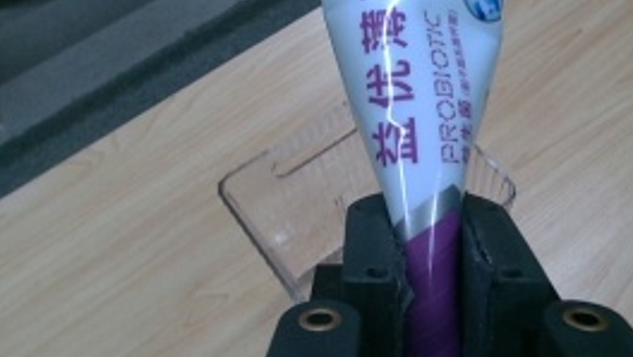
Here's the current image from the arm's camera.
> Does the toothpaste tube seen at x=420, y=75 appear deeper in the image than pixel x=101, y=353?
No
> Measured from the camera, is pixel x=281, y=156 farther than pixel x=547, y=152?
No
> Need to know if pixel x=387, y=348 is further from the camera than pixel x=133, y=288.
No
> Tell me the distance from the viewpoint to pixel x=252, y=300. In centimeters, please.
33.7 cm
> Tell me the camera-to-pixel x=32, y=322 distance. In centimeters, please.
36.1 cm
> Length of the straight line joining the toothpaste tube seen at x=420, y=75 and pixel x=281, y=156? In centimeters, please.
16.7 cm
